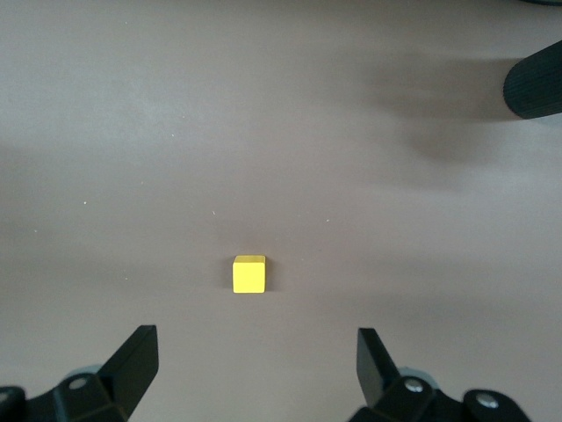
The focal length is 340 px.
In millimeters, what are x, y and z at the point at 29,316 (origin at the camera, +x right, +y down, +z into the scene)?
(-452, 186, 599)

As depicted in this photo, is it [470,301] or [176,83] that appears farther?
[470,301]

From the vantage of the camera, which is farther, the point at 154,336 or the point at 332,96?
the point at 332,96

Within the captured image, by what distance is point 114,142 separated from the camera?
0.557 metres

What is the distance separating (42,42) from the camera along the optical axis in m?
0.538

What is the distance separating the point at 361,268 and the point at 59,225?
52.1 cm

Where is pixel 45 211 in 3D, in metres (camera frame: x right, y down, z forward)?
(-0.406, -0.002, 0.574)

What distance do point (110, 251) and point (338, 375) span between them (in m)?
0.455

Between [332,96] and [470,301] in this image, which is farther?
[470,301]

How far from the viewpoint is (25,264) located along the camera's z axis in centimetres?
58.6

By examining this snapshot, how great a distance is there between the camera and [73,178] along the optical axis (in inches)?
22.27

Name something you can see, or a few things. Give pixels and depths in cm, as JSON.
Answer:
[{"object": "block", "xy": [249, 275], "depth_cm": 52.8}]

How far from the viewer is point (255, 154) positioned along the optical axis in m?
0.556

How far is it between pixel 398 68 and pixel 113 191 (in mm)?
506

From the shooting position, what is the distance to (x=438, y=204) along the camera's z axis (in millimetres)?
561

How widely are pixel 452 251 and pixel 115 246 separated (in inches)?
22.59

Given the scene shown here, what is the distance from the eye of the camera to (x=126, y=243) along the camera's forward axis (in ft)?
1.898

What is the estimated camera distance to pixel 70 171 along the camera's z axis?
22.21 inches
